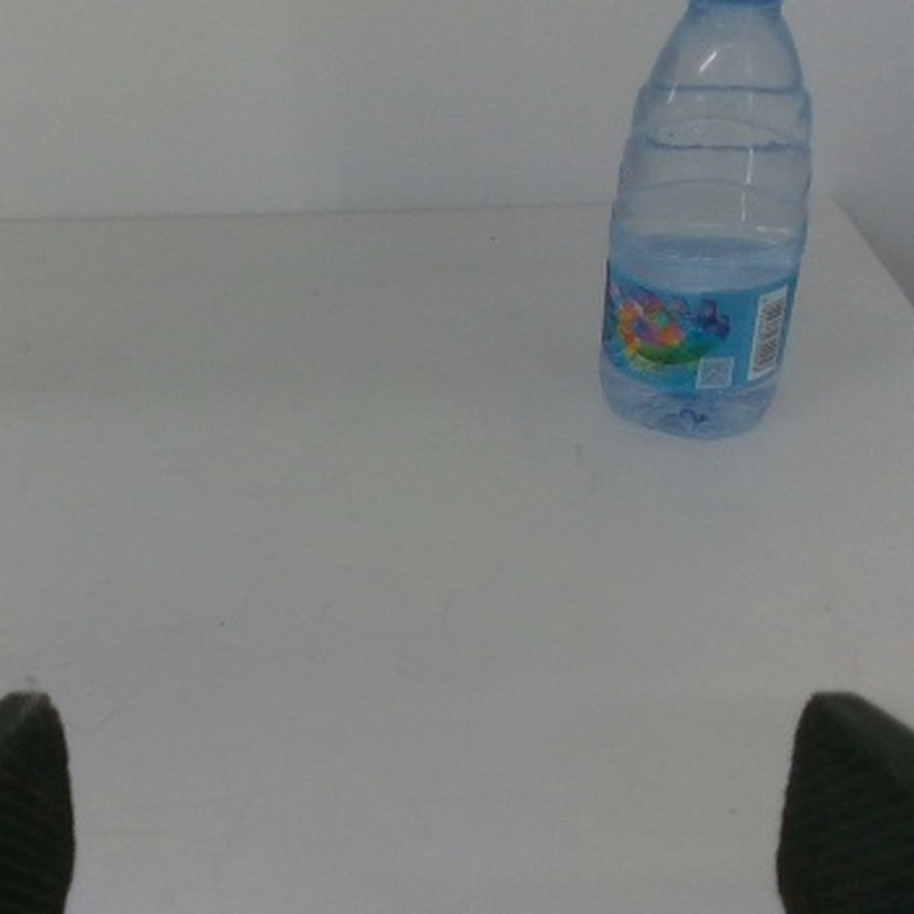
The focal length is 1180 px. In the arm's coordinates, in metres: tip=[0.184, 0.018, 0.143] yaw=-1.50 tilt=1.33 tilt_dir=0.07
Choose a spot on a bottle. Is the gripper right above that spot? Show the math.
Bottle: pixel (714, 170)
Where the gripper would land: below the image
Error right in the image ≈ 0.106 m
Error up in the image ≈ 0.292 m
Image right, in the arm's axes = (cos(yaw), sin(yaw)) = (cos(-1.50), sin(-1.50)) = (0.071, -0.997)
Image up, in the arm's axes = (-sin(yaw), cos(yaw)) = (0.997, 0.071)
Move = error right · image right + error up · image up = 0.106 · (0.071, -0.997) + 0.292 · (0.997, 0.071) = (0.299, -0.085) m
Target = tip + move = (0.184, 0.018) + (0.299, -0.085) = (0.483, -0.067) m
Length of the move = √(0.299² + (-0.085)²) = 0.311 m
Lined up (within 0.02 m)? 0.311 ≥ 0.02, so no
